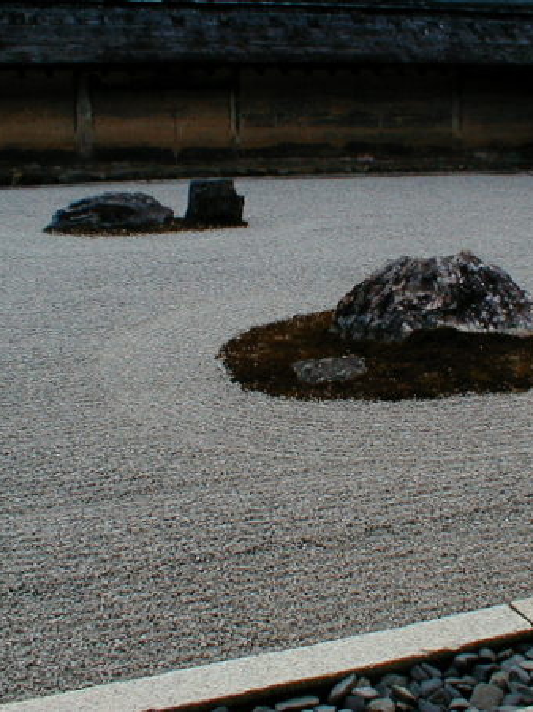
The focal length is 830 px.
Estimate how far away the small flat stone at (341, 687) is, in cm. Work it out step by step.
Endpoints: (327, 701), (358, 677)
Actual size: about 12.9 cm
Apparent size = sqrt((358 - 327)^2 + (701 - 677)^2) = 39 px
Depth = focal length * actual size / apparent size = 830 * 12.9 / 39 = 274.5 cm
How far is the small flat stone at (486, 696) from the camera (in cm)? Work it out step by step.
Endpoints: (470, 696), (503, 696)
Actual size: about 11.2 cm
Apparent size = 503 - 470 = 33 px
Depth = focal length * actual size / apparent size = 830 * 11.2 / 33 = 281.7 cm
